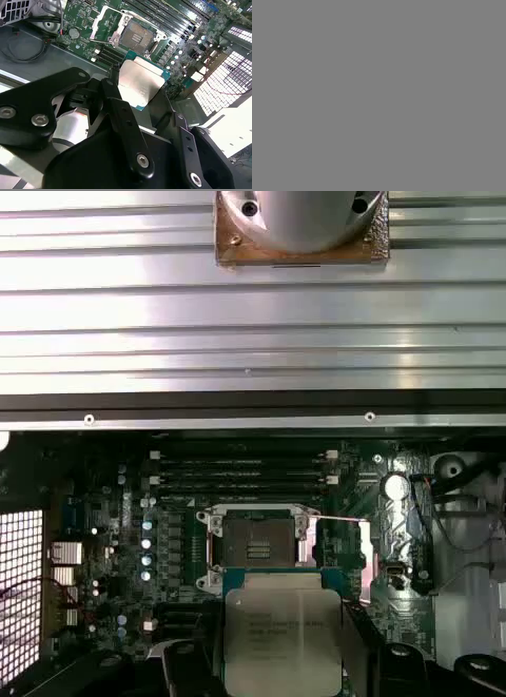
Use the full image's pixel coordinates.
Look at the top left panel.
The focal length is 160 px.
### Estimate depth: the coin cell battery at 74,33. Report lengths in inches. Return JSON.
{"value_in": 12.0}

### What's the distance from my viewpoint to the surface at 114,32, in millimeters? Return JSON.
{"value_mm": 300}

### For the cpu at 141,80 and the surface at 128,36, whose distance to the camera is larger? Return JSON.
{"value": "surface at 128,36"}

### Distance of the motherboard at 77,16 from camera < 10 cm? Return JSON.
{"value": false}

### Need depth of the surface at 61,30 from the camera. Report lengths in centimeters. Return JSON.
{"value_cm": 29.2}

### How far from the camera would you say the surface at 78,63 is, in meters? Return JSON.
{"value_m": 0.314}

